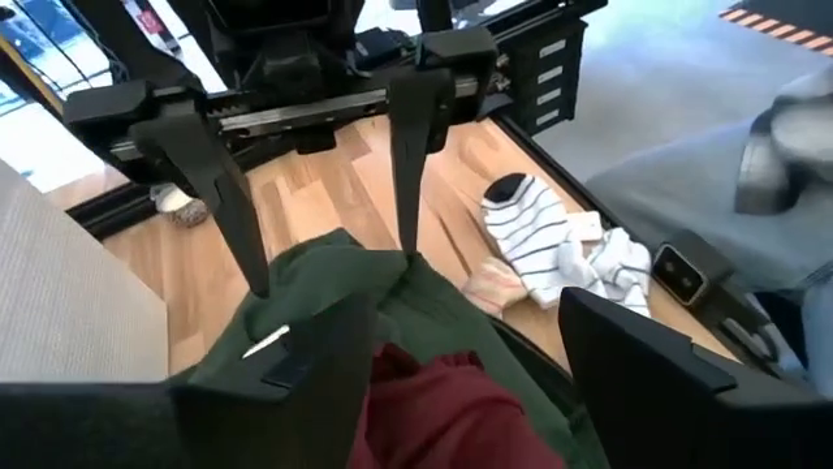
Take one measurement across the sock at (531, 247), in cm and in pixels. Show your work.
Actual size ~ 6.8 cm
Opposite edges: (506, 260), (569, 229)
Size in pixels = sqrt((569 - 506)**2 + (260 - 229)**2) = 70 px
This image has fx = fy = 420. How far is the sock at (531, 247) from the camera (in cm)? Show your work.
Depth = focal length * actual size / size in pixels = 420 * 6.8 / 70 = 40.8 cm
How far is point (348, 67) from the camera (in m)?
0.198
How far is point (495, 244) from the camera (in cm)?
44.0
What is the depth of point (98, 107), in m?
0.169
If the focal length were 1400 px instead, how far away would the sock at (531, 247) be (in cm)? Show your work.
Depth = focal length * actual size / size in pixels = 1400 * 6.8 / 70 = 136.0 cm
